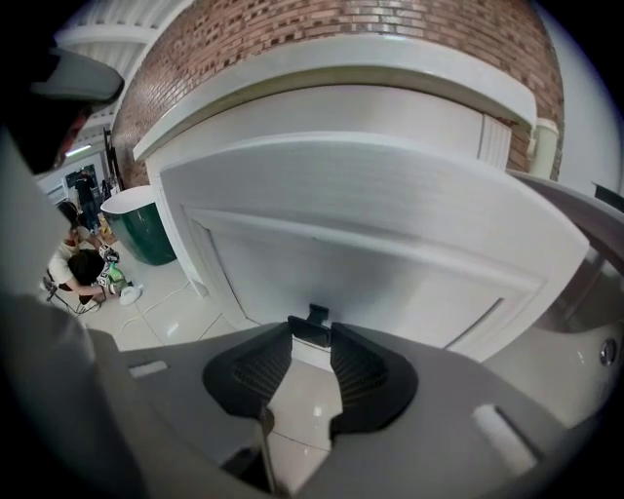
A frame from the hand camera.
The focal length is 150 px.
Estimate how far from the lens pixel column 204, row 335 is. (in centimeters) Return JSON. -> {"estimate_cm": 49.2}
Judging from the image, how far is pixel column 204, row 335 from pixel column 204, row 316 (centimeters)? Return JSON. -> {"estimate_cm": 10.3}
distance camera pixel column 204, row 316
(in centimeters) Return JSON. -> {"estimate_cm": 56.6}
